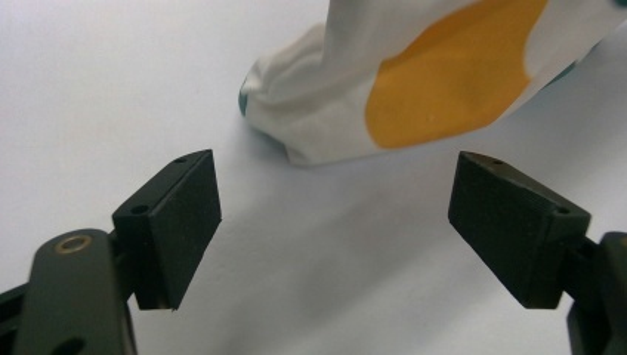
Input: Guess how far the spot at (323, 172) is from the lens. (in inches) Tell me briefly.
Output: Roughly 7.8 in from the viewpoint.
Input: Guess how far the spot at (221, 36) is from the lens. (in inches) Tell me briefly.
Output: Roughly 10.4 in from the viewpoint.
Input: Guess how far the spot at (300, 321) is from the lens. (in inches) Tell me briefly.
Output: Roughly 6.1 in from the viewpoint.
Input: Guess how far the spot at (295, 224) is from the lens. (in inches) Tell me briefly.
Output: Roughly 7.0 in from the viewpoint.
Input: Guess how far the spot at (482, 145) is from the lens. (in inches) Tell me briefly.
Output: Roughly 8.8 in from the viewpoint.
Input: Guess how far the spot at (12, 244) is from the lens. (in inches) Tell me briefly.
Output: Roughly 6.3 in from the viewpoint.
Input: Need depth of the spot at (96, 49) from the camera. (in inches) Tell me briefly.
Output: About 9.4 in from the camera.
Input: In three-dimensional space, how far apart are the spot at (12, 244) and the spot at (323, 172)? (in inches) Tell me briefly.
Output: Estimated: 6.5 in.
